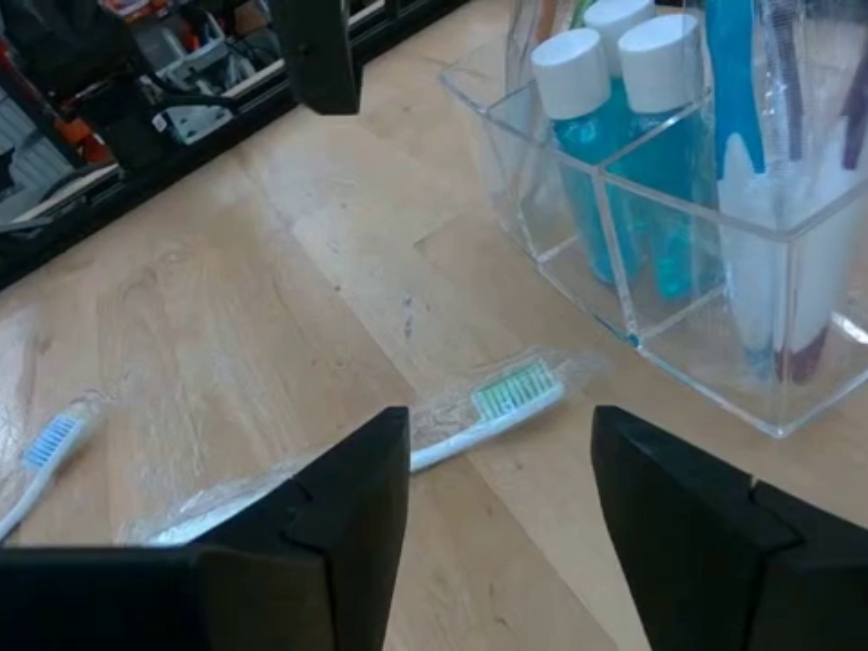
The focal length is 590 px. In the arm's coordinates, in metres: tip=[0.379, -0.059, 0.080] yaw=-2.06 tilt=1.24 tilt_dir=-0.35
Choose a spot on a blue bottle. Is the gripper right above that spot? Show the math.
Blue bottle: pixel (568, 60)
Where the gripper would land: (599, 606)
Offset right in the image ≈ 0.037 m, after correcting for the viewing angle (in raw pixels, the point is left of the landing spot)
Offset up in the image ≈ 0.120 m
Image right, in the arm's axes = (cos(yaw), sin(yaw)) = (cos(-2.06), sin(-2.06)) = (-0.470, -0.883)
Image up, in the arm's axes = (-sin(yaw), cos(yaw)) = (0.883, -0.470)
Move = offset right * image right + offset up * image up = 0.037 * (-0.470, -0.883) + 0.120 * (0.883, -0.470) = (0.089, -0.089) m
Goal = tip + move = (0.379, -0.059) + (0.089, -0.089) = (0.468, -0.148) m
Length of the move = sqrt(0.089^2 + (-0.089)^2) = 0.126 m
Lined up (within 0.02 m)? 0.126 >= 0.02, so no
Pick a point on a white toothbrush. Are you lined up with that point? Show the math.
White toothbrush: pixel (527, 389)
Where the gripper would land: (599, 606)
Offset right in the image ≈ -0.009 m
Offset up in the image ≈ 0.074 m
Image right, in the arm's axes = (cos(yaw), sin(yaw)) = (cos(-2.06), sin(-2.06)) = (-0.470, -0.883)
Image up, in the arm's axes = (-sin(yaw), cos(yaw)) = (0.883, -0.470)
Move = offset right * image right + offset up * image up = -0.009 * (-0.470, -0.883) + 0.074 * (0.883, -0.470) = (0.070, -0.027) m
Goal = tip + move = (0.379, -0.059) + (0.070, -0.027) = (0.449, -0.086) m
Length of the move = sqrt(0.070^2 + (-0.027)^2) = 0.075 m
Lined up (within 0.02 m)? 0.075 >= 0.02, so no
